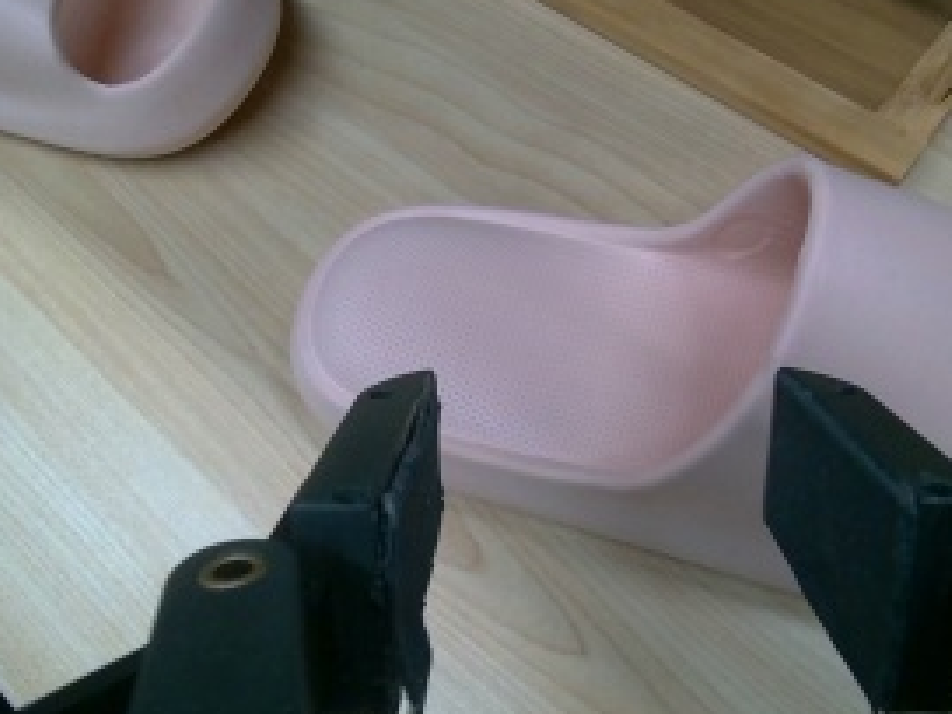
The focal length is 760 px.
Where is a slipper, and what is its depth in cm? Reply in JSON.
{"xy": [607, 337], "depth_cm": 22.1}
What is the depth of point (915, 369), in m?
0.17
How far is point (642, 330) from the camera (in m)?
0.22
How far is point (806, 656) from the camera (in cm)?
21.1
